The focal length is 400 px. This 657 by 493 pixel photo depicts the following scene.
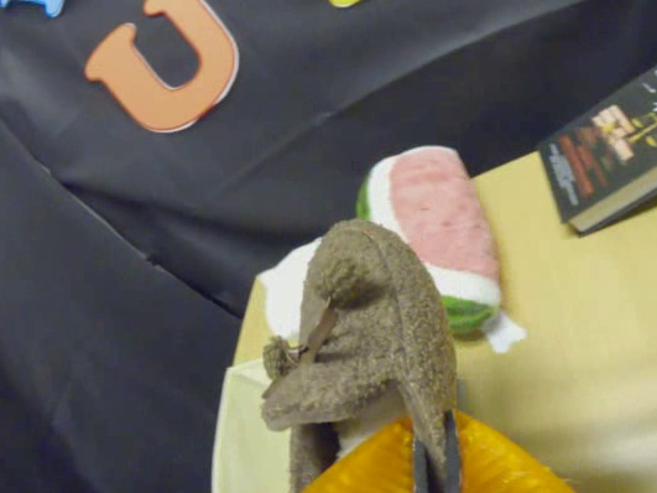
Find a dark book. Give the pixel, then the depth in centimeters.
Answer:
(639,138), 33.5 centimeters

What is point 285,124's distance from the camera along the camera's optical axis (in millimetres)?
706

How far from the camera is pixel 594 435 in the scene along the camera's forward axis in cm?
24.3

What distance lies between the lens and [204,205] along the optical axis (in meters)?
0.850

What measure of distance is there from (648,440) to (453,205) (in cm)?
34.5

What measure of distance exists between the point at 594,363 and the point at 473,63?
1.812 feet

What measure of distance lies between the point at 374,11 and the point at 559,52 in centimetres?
32.4

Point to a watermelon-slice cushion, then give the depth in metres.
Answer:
(441,231), 0.404 metres

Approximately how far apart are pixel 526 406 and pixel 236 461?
0.287m

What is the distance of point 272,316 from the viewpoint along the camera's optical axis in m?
0.531

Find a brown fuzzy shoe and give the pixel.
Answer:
(364, 342)

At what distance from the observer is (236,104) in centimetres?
69.1

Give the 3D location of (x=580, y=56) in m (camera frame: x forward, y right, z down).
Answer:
(0.502, 0.400, -0.380)

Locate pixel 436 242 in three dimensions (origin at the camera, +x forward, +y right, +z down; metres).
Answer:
(0.398, 0.110, -0.005)

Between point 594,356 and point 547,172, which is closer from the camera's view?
point 594,356

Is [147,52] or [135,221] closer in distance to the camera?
[147,52]

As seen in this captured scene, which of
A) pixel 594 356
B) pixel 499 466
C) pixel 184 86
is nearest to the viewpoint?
pixel 499 466

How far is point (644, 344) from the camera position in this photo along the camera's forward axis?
0.865ft

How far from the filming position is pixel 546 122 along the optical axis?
60.6 centimetres

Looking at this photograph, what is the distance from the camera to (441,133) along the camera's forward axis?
2.186ft

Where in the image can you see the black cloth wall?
(45, 280)
